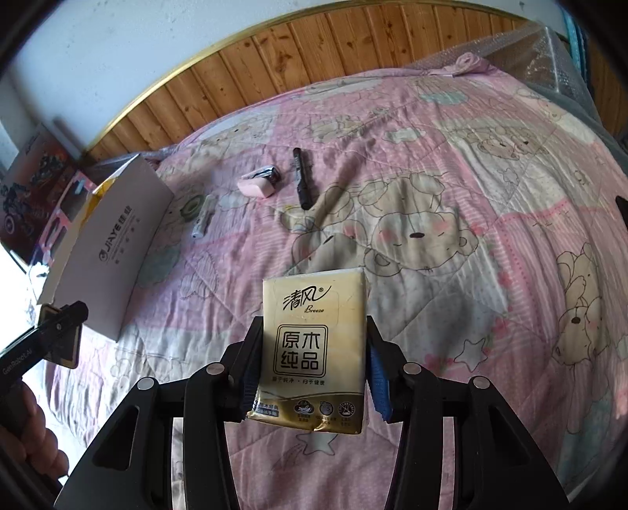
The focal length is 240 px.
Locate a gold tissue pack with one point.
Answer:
(314, 345)

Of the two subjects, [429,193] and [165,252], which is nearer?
[429,193]

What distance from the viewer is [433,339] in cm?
15.2

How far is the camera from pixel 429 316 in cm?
16.2

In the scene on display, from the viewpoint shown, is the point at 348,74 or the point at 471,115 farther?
the point at 348,74

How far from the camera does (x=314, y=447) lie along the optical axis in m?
0.134

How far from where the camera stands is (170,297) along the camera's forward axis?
26.3 centimetres

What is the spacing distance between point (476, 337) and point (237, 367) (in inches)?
6.32

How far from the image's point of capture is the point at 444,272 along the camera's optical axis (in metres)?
0.176

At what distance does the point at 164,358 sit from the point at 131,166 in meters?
0.324

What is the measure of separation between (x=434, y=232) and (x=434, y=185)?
2.55 inches

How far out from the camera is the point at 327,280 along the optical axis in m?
0.108

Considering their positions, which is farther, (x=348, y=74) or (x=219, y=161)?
(x=348, y=74)

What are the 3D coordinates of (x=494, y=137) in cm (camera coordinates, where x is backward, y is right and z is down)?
(-24.2, 26.8, -17.9)

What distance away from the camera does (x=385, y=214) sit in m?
0.226

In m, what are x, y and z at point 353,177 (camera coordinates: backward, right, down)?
(-0.272, 0.050, -0.098)

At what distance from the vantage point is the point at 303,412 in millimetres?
83

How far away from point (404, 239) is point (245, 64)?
58.2 cm

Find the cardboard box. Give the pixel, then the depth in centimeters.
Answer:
(114, 243), 27.7 centimeters
